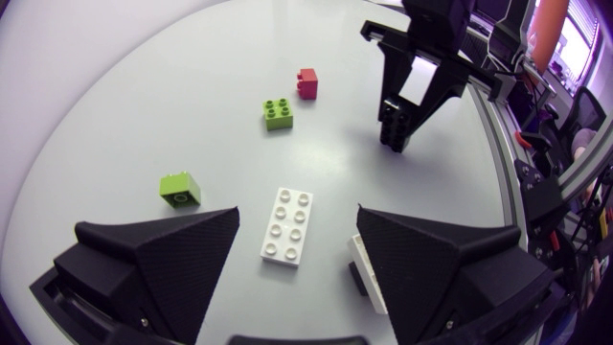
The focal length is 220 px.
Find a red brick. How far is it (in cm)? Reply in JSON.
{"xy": [306, 83], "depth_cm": 26.9}
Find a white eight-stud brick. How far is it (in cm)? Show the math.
Position in the image: (286, 225)
Opposite edges: (269, 223), (306, 230)
Span in the image = sqrt((306 - 269)**2 + (230 - 223)**2) = 38 px
Real span ~ 3.0 cm
Distance from the camera = focal length * real span / span in the image = 220 * 3.0 / 38 = 17.4 cm
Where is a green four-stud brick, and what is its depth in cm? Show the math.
Position in the image: (279, 113)
Opposite edges: (263, 116), (291, 112)
Span in the image = sqrt((291 - 263)**2 + (116 - 112)**2) = 28 px
Real span ~ 3.1 cm
Distance from the camera = focal length * real span / span in the image = 220 * 3.1 / 28 = 24.4 cm
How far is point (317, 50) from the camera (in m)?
0.38
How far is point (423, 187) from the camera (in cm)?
21.2
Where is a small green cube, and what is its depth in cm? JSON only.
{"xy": [179, 188], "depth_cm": 17.2}
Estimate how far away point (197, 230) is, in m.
0.07
